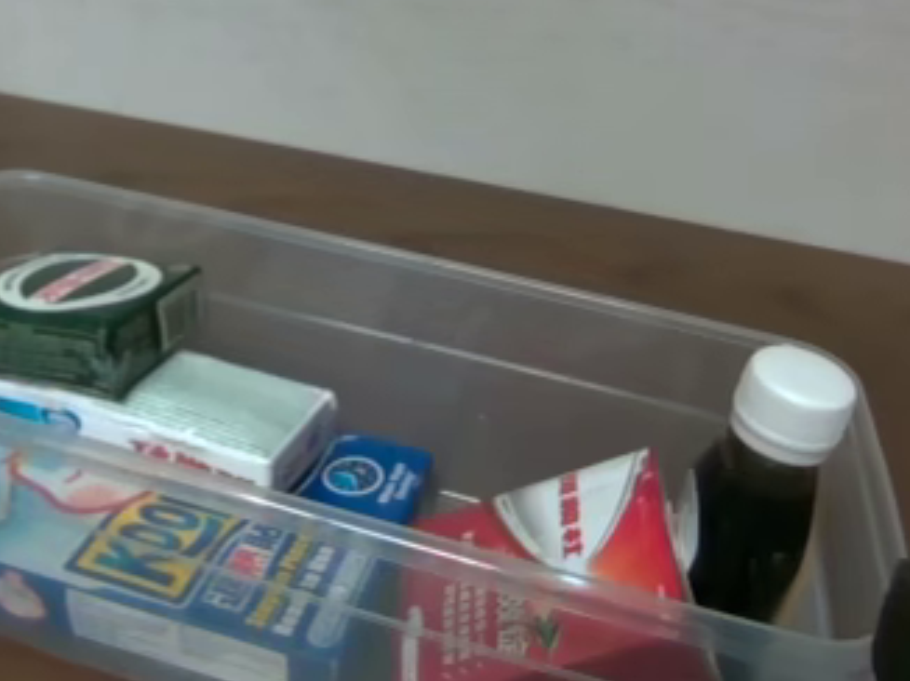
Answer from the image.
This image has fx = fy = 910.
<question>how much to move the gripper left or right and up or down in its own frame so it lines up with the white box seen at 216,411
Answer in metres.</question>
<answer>Aligning the claw with the white box seen at 216,411 in the tool frame takes 0.070 metres to the left and 0.086 metres down.</answer>
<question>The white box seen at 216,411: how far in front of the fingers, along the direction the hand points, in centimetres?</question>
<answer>Ignoring sideways offset, the white box seen at 216,411 is ahead of the fingertips along the tool axis by 18.2 centimetres.</answer>
